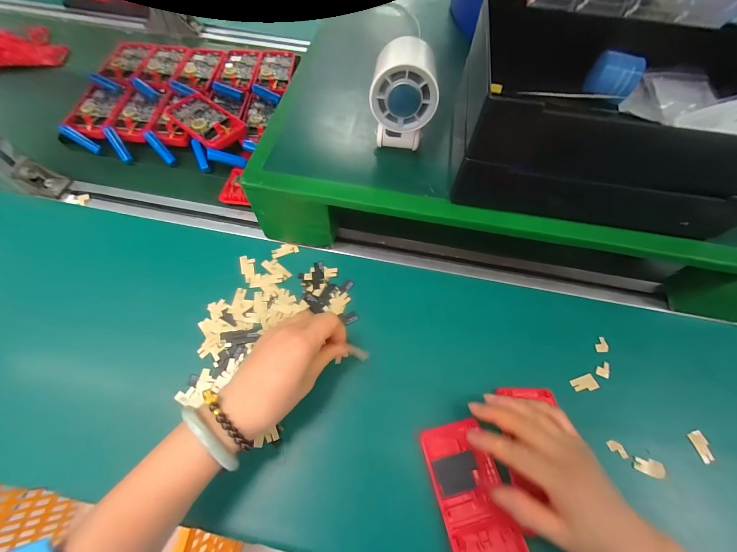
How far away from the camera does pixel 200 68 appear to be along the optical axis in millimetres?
548

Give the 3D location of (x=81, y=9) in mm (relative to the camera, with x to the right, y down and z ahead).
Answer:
(-601, -558, 653)

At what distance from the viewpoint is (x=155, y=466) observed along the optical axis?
0.733ft

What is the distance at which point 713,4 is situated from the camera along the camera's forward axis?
274mm

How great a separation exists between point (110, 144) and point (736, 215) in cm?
72.9

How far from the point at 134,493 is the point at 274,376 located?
113 mm

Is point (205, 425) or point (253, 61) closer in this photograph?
point (205, 425)

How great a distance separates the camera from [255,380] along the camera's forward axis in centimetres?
24.7

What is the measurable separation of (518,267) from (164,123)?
55.7 centimetres

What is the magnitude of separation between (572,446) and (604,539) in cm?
6.1

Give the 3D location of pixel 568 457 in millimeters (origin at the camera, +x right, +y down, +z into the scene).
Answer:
(160, 145, 250)

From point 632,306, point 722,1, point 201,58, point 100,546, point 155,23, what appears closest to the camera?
point 100,546

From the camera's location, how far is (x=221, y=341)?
0.348m

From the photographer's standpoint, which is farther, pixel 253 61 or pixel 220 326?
pixel 253 61

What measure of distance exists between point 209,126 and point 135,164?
0.128m

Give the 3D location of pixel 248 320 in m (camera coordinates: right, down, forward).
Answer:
(-0.139, 0.052, 0.362)

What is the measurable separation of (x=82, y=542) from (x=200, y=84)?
599 mm

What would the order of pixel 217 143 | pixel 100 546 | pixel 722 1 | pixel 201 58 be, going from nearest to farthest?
pixel 100 546, pixel 722 1, pixel 217 143, pixel 201 58

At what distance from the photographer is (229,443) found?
0.228 meters

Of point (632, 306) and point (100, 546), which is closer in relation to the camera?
point (100, 546)

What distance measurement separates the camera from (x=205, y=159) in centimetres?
45.3

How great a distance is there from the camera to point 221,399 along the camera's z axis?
24.2cm

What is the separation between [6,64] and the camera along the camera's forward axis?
0.553 meters
